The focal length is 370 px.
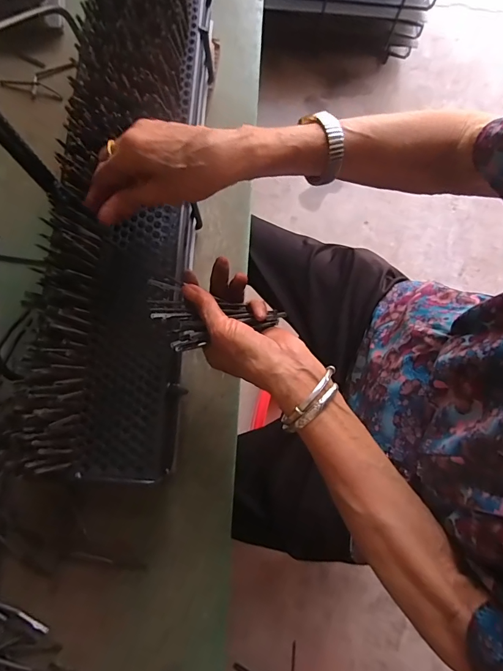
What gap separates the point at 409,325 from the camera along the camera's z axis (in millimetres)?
426

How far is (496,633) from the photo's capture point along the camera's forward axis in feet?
0.783

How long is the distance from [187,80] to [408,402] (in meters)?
0.440

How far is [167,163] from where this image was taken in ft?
0.942

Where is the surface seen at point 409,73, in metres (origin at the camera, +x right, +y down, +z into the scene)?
(0.554, -0.916, 1.292)

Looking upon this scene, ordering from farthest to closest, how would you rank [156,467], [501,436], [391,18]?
[391,18] > [156,467] > [501,436]

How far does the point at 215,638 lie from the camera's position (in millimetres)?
400

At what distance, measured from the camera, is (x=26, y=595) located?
409 mm

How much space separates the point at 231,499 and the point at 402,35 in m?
1.480

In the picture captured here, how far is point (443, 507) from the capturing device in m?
0.309

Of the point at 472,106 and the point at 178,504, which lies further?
the point at 472,106

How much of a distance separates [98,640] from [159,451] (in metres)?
0.225

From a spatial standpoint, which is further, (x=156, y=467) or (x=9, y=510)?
(x=9, y=510)

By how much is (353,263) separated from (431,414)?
0.882 ft

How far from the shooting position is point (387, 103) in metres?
1.278

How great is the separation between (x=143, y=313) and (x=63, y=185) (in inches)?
5.85

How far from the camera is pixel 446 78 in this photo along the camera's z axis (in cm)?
129.8

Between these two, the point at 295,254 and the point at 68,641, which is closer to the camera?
the point at 68,641

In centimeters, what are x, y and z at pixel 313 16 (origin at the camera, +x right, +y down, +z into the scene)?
(18.5, -94.7, 109.9)

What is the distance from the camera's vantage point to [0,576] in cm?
40.8

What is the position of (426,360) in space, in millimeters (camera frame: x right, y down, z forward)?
(178, 26, 378)

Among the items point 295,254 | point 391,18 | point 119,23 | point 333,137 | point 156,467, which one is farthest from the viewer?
point 391,18

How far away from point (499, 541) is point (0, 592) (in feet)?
1.595
